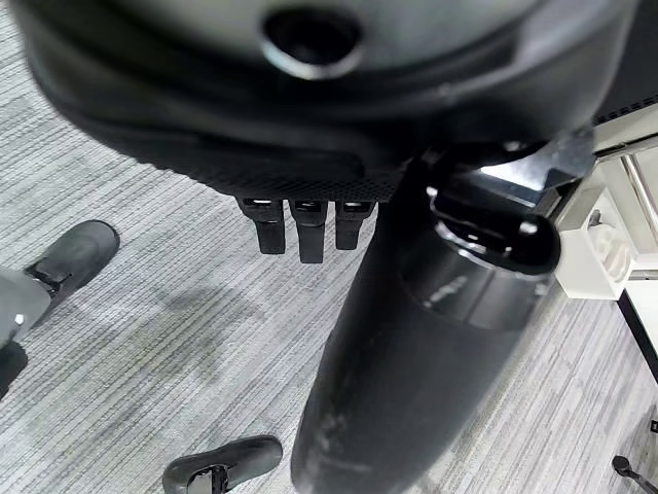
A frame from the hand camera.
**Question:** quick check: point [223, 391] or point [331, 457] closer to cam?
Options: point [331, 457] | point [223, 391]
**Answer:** point [331, 457]

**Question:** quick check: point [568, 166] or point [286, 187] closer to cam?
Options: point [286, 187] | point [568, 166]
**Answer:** point [568, 166]

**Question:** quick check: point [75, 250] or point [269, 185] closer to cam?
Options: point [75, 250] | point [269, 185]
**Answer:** point [269, 185]

